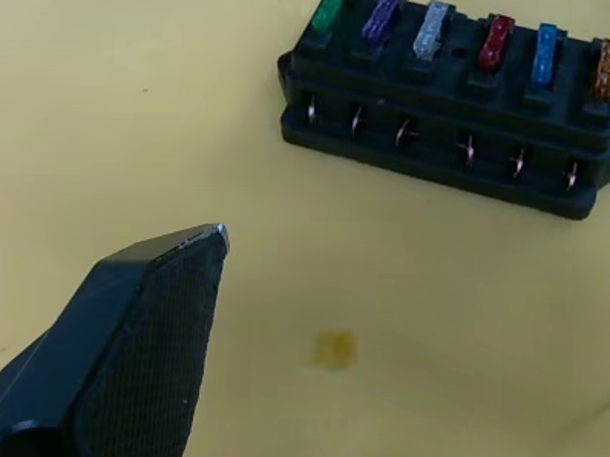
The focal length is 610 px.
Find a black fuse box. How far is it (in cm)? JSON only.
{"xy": [492, 106], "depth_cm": 15.8}
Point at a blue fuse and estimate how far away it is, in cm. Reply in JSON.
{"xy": [547, 36], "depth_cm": 16.1}
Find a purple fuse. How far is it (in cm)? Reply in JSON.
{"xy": [377, 28], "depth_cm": 16.5}
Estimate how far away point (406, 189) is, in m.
0.179
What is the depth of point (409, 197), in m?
0.177
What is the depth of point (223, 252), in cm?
10.2
